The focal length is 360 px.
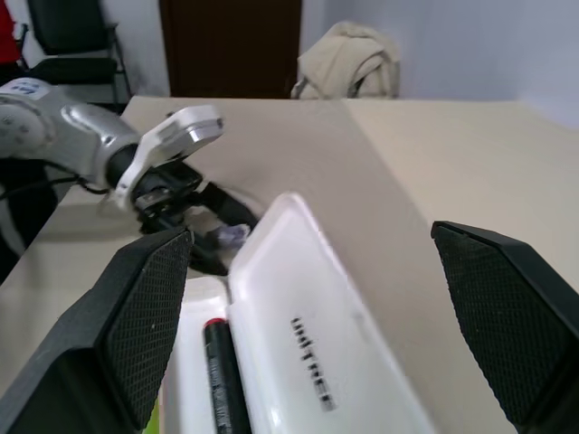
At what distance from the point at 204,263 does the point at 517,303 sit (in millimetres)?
262

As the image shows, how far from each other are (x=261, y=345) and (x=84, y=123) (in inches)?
9.57

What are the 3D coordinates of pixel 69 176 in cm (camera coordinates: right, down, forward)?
(-20.6, -3.8, 33.8)

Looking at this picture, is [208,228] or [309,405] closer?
[309,405]

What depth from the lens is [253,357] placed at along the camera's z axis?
0.23 meters

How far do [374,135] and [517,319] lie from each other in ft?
1.82

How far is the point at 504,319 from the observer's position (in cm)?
7.0

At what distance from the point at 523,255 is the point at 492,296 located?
0.034 feet

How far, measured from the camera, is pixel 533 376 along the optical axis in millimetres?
63

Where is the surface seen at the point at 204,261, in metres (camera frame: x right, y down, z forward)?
(-0.068, 0.038, 0.303)

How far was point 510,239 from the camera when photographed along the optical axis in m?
0.08

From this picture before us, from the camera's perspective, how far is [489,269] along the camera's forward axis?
0.07 metres

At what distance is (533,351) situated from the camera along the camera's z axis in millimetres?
63

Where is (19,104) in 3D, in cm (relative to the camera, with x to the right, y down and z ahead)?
(-22.0, -9.3, 29.2)

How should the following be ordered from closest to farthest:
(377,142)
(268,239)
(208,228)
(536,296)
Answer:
(536,296), (268,239), (208,228), (377,142)

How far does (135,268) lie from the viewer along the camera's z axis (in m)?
0.07

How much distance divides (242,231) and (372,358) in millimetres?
198

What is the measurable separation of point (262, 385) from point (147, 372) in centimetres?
16.4

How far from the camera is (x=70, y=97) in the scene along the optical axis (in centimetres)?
32.0

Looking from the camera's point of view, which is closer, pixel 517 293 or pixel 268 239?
pixel 517 293

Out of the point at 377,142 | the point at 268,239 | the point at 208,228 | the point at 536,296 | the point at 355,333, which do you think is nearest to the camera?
the point at 536,296

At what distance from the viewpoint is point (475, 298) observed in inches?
3.17

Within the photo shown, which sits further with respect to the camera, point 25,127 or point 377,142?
point 377,142
